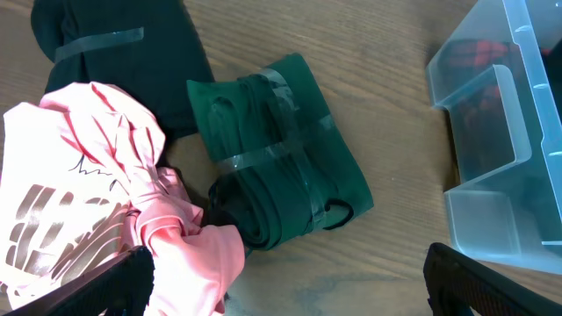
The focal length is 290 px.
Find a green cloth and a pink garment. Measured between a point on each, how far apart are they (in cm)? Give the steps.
Green cloth: pixel (268, 197), depth ≈ 23.2 cm
Pink garment: pixel (90, 202), depth ≈ 22.1 cm
Difference in the image plane ≈ 13.9 cm
Depth difference = 23.2 − 22.1 = 1.1 cm
Total distance = √(difference in the image plane² + depth difference²) = √(13.9² + 1.1²) = 13.9 cm
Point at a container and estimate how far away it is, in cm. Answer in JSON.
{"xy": [475, 77], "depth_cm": 25.9}
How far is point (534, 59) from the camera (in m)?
0.20
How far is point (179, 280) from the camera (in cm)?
20.1
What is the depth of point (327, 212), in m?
0.25
